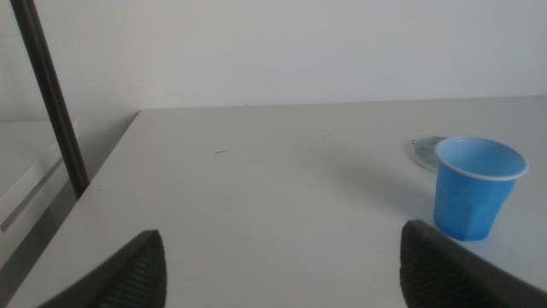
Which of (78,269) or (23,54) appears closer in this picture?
(78,269)

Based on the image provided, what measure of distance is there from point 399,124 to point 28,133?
540mm

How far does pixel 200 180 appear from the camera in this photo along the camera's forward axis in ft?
1.475

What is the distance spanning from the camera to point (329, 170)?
46.2cm

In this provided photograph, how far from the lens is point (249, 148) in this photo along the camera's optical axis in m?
0.516

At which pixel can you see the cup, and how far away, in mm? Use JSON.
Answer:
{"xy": [474, 188], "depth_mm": 315}

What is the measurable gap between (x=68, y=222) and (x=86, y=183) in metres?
0.070

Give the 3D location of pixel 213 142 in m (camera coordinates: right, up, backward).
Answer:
(-0.083, 0.016, -0.535)

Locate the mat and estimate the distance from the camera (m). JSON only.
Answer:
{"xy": [425, 152], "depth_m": 0.489}

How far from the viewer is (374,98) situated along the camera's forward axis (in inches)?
25.65

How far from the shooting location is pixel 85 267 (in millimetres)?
335

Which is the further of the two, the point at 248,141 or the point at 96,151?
the point at 96,151

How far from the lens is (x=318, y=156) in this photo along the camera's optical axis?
491 mm

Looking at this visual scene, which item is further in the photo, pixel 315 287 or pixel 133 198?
pixel 133 198

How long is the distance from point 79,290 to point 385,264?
0.287 meters

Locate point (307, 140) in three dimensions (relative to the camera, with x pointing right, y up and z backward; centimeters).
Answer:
(4.7, 1.8, -53.2)

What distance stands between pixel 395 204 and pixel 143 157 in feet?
1.037

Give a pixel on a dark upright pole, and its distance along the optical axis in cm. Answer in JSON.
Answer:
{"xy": [51, 95], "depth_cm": 40.0}

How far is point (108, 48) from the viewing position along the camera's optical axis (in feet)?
1.934

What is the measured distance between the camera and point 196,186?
441 millimetres
